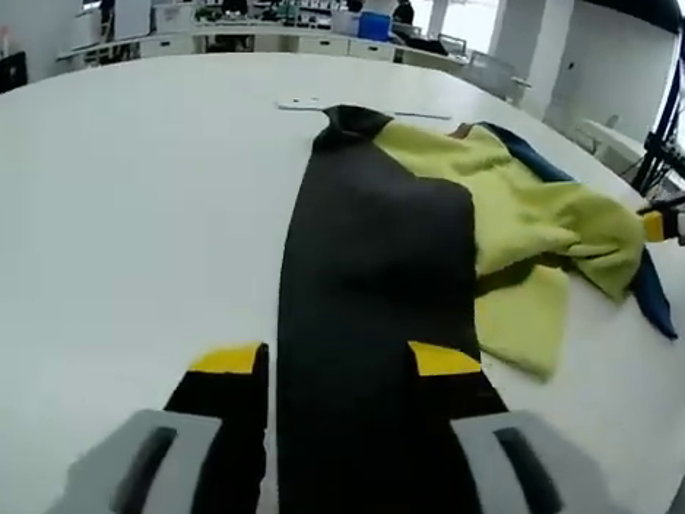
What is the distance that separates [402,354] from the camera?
131 millimetres

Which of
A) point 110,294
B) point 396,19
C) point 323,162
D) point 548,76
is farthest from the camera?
point 396,19

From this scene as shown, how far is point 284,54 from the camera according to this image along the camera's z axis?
75.3 cm

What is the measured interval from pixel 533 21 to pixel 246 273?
4.611m

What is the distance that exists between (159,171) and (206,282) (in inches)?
5.36

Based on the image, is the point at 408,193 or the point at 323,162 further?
the point at 323,162

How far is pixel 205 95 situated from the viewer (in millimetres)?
387

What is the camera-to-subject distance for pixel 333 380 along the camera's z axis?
12.2 cm

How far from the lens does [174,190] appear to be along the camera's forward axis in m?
0.204

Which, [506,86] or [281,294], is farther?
[506,86]

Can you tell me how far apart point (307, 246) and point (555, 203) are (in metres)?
0.218

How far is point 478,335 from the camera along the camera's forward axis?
0.147 meters

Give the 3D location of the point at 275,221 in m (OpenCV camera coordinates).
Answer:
(-0.044, -0.023, 0.197)

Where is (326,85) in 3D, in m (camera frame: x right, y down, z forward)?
(-0.027, -0.310, 0.499)

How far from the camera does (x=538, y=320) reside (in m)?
0.158

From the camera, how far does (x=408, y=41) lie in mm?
2116

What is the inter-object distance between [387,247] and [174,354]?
120 millimetres

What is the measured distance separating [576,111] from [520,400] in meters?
5.210

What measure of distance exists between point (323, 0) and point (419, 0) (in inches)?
84.21

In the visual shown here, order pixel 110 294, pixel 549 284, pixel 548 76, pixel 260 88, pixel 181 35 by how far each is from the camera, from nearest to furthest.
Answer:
pixel 110 294 → pixel 549 284 → pixel 260 88 → pixel 181 35 → pixel 548 76

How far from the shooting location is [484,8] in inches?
139.94

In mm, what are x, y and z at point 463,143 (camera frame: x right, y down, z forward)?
(141, -126, 319)

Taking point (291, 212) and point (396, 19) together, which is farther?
point (396, 19)
